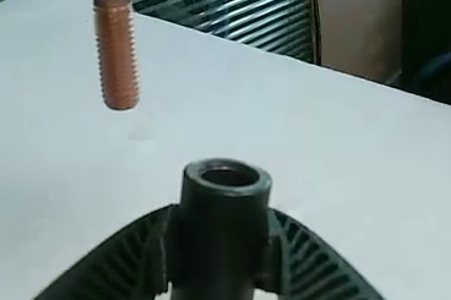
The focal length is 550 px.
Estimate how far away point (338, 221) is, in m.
0.350
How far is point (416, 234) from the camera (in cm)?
33.8
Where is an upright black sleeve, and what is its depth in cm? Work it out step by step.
Pixel: (219, 249)
Opposite edges: (170, 241), (267, 259)
Apparent span = sqrt((267 - 170)**2 + (259 - 241)**2) = 99 px
Physical span ~ 2.2 cm
Depth = focal length * physical span / apparent span = 550 * 2.2 / 99 = 12.2 cm
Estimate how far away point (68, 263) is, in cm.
32.2
